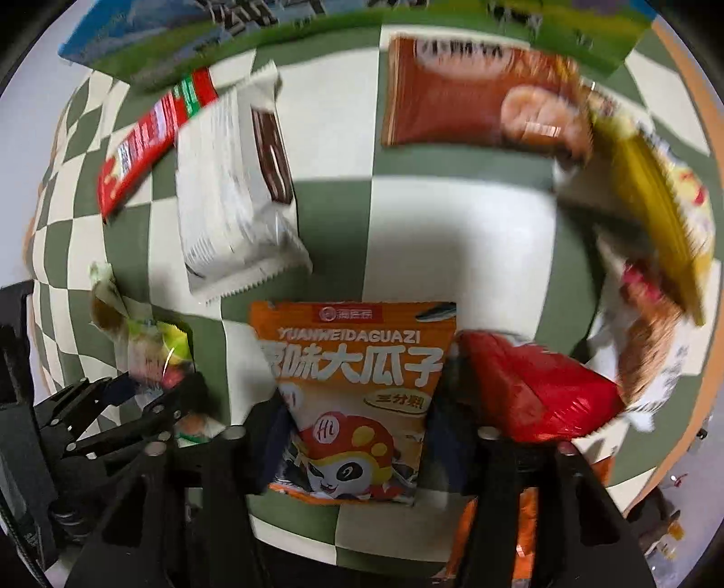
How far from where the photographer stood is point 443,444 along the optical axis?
8.3cm

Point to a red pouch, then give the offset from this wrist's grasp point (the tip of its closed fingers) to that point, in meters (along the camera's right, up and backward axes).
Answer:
[534,393], offset (0.057, 0.008, 0.055)

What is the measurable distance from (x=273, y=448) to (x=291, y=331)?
0.134 ft

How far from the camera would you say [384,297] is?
11.4 cm

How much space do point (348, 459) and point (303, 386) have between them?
0.036 metres

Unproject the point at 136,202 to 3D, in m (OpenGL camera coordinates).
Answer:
(-0.158, 0.075, -0.145)

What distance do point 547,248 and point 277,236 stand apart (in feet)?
0.369

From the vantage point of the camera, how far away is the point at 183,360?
0.141 meters

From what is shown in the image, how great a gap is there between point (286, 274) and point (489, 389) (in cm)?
9.7

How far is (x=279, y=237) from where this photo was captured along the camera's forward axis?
0.359ft

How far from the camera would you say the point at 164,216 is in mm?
139

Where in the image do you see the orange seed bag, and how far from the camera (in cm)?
[353,389], 9.1 cm

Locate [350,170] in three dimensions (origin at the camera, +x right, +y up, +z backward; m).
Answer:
(-0.003, 0.058, -0.109)

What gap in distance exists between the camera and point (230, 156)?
0.103 meters

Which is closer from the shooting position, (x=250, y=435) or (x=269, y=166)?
(x=250, y=435)

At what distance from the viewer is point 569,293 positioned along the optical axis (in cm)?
9.5

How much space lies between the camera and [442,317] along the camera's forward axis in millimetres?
88
